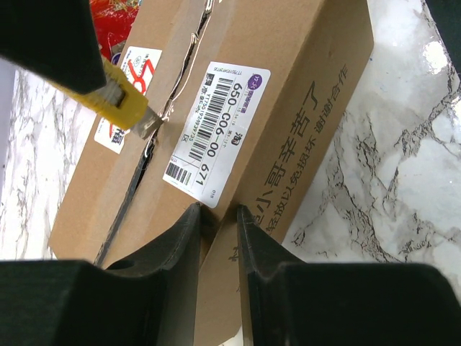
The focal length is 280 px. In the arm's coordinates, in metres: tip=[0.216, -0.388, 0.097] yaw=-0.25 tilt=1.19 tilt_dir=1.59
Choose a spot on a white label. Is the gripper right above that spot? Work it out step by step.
White label: at (199, 169)
Going straight down, the gripper lands at: (220, 212)
Offset right in the image ≈ -0.009 m
Offset up in the image ≈ 0.023 m
Image right, in the arm's axes = (cos(yaw), sin(yaw)) = (cos(-0.25), sin(-0.25)) = (0.969, -0.247)
Image up, in the arm's axes = (-sin(yaw), cos(yaw)) = (0.247, 0.969)
Move = offset right * image right + offset up * image up = -0.009 * (0.969, -0.247) + 0.023 * (0.247, 0.969) = (-0.003, 0.025) m
Target = tip + move = (0.216, -0.388) + (-0.003, 0.025) = (0.213, -0.363) m
Length of the move = sqrt((-0.003)^2 + 0.025^2) = 0.025 m
Lined up (within 0.02 m)? 0.025 >= 0.02, so no
